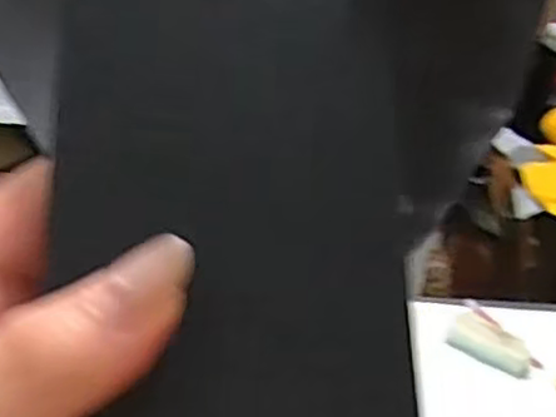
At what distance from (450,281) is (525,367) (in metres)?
1.221

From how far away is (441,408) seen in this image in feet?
2.973

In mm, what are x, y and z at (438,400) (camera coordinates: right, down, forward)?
(175, 209, 913)

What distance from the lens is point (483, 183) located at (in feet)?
7.340

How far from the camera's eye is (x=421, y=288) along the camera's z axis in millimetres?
2166

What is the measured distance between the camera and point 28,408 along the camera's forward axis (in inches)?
5.53

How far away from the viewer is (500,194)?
2.256 metres

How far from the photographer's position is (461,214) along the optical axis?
2.243m

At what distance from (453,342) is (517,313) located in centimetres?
16.1

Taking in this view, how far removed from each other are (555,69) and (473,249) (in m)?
0.627

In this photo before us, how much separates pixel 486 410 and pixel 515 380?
0.054m

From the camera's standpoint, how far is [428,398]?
0.912 m

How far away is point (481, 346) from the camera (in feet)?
3.138

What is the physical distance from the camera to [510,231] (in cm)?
227.7

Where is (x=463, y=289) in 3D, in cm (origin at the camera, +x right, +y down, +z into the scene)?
(50.1, 22.0, 225.9)

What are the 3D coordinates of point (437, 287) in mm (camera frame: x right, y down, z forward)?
(412, 204, 2161)

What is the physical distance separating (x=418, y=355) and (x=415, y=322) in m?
0.051

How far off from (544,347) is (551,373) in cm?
5.8
